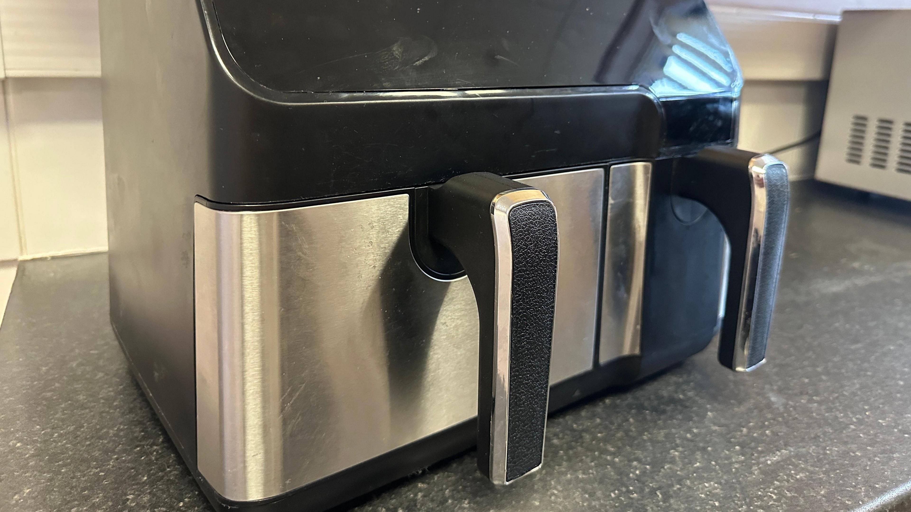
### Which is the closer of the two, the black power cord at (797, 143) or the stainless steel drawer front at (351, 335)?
The stainless steel drawer front

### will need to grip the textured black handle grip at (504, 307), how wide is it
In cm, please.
3.0 centimeters

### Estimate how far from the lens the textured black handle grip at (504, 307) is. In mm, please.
357 millimeters

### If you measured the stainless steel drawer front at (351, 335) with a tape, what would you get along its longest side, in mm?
177 millimeters

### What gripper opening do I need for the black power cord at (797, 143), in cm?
0.6 centimeters

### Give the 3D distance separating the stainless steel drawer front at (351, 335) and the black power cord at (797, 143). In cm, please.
79.4 centimeters

